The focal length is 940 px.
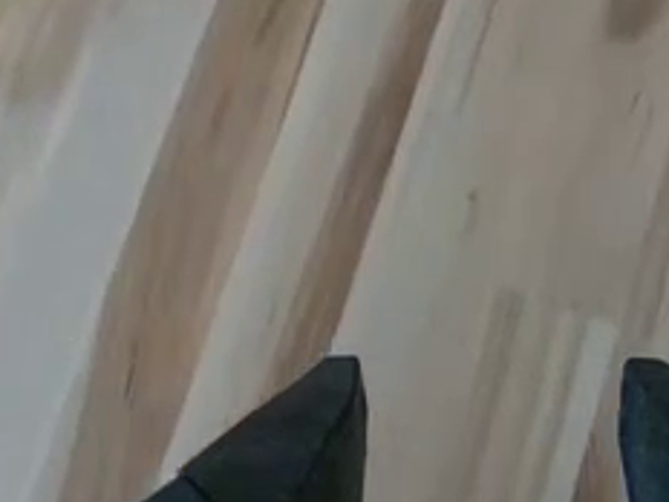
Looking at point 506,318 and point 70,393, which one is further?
point 70,393

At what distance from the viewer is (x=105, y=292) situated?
0.34 metres

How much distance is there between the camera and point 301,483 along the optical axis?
0.07m

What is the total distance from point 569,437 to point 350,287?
3.41 inches

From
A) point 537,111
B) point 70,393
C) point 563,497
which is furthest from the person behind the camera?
point 70,393

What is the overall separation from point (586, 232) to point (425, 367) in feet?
0.22

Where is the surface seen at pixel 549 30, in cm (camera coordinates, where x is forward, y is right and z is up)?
(31.3, 7.3, 7.5)

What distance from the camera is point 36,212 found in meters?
0.36

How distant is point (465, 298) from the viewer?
0.30 metres

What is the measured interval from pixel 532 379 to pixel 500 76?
103mm

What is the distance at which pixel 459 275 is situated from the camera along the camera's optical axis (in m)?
0.30

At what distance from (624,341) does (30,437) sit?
20.7 cm

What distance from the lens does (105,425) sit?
1.082ft

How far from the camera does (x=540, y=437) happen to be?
0.28 m

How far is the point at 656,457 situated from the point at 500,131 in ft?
0.75

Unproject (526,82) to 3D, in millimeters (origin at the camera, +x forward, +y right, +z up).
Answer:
(311, 65, 57)

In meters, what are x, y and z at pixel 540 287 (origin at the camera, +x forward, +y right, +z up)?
(0.293, 0.066, -0.011)

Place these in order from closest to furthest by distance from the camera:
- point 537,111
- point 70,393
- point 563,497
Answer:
point 563,497 < point 537,111 < point 70,393

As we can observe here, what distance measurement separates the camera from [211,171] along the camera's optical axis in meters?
0.34

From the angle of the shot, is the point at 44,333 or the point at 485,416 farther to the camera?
the point at 44,333

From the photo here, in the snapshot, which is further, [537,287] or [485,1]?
[485,1]

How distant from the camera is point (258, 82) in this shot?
344 millimetres

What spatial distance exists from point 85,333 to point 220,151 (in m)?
0.08
